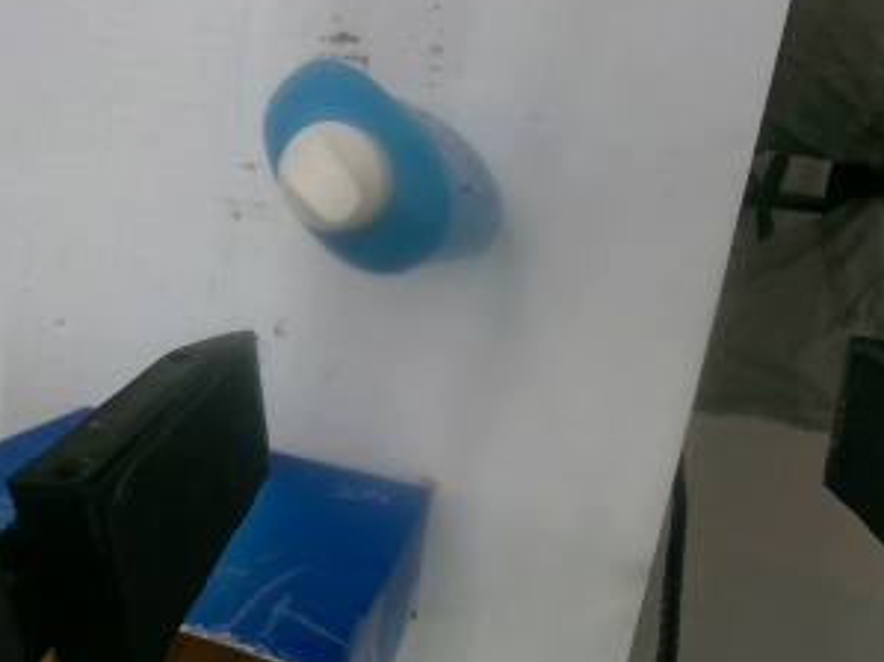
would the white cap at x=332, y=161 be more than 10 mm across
yes

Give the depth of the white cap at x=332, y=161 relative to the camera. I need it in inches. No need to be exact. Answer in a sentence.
Relative to the camera, the white cap at x=332, y=161 sits at a depth of 7 in.

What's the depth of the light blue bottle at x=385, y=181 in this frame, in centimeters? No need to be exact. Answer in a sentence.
The depth of the light blue bottle at x=385, y=181 is 19 cm.

